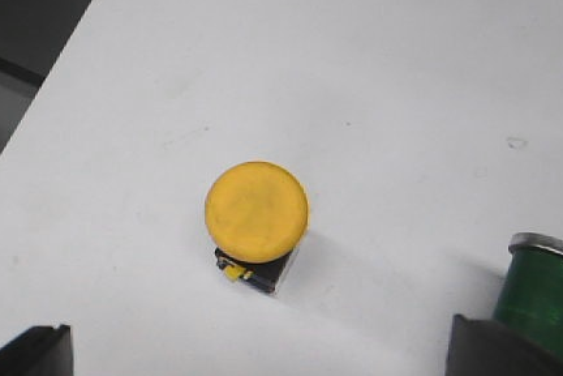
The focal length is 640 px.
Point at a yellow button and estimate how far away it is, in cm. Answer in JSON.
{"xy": [256, 203], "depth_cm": 23.5}
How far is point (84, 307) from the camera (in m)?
0.304
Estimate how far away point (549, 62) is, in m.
0.324
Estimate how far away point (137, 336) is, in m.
0.299
